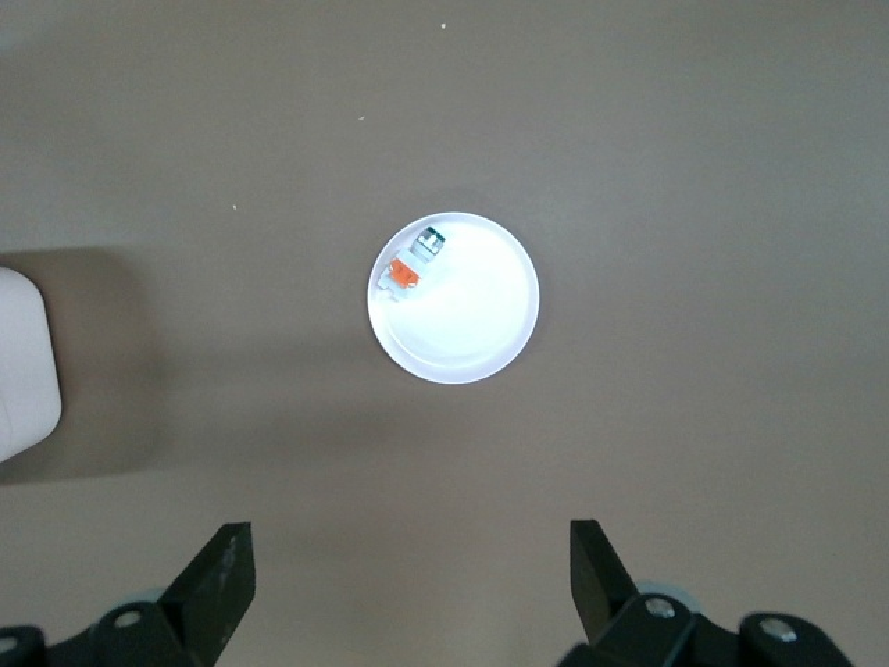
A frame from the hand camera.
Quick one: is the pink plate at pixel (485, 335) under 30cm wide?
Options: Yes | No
Yes
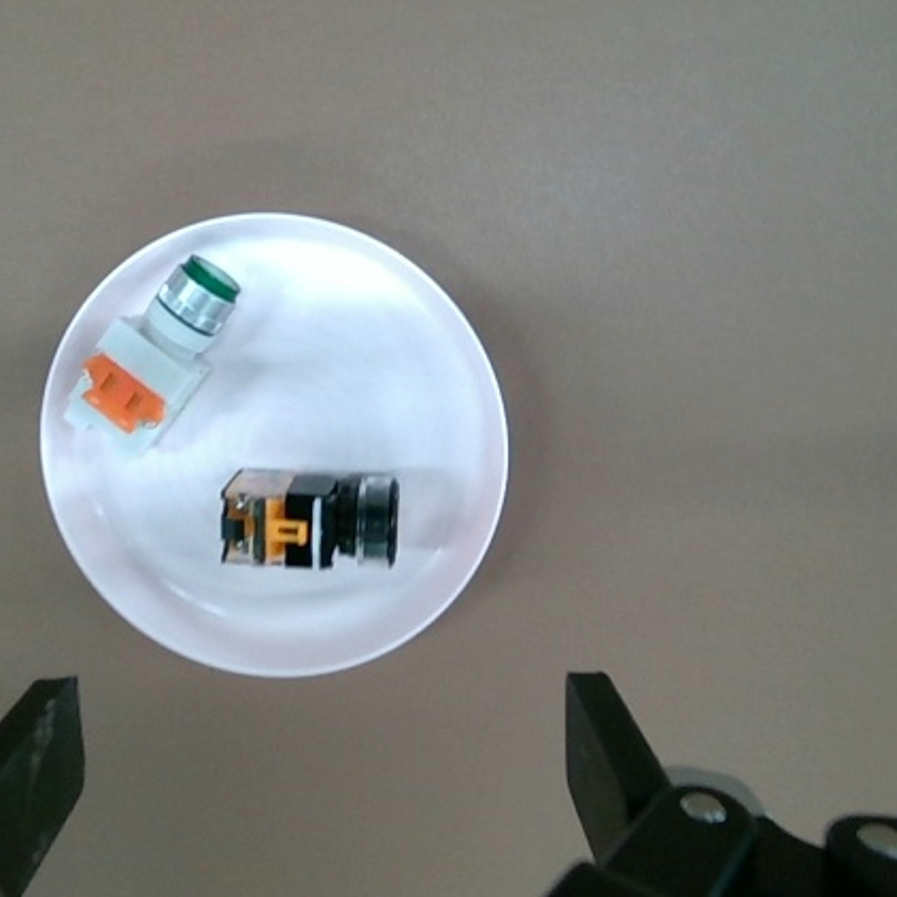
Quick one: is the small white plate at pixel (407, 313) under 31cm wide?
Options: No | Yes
Yes
